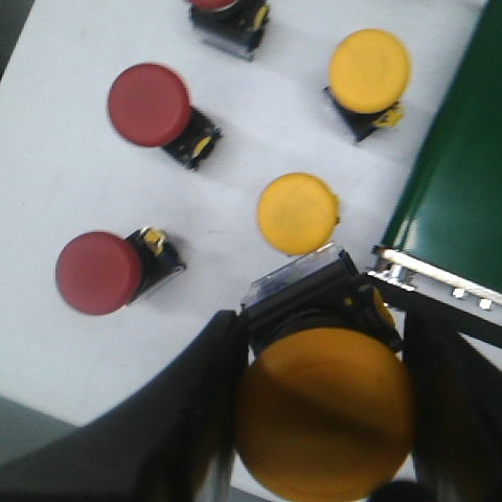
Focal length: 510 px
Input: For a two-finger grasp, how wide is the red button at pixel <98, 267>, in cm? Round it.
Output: about 4 cm
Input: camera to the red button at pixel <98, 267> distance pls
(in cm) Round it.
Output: about 24 cm
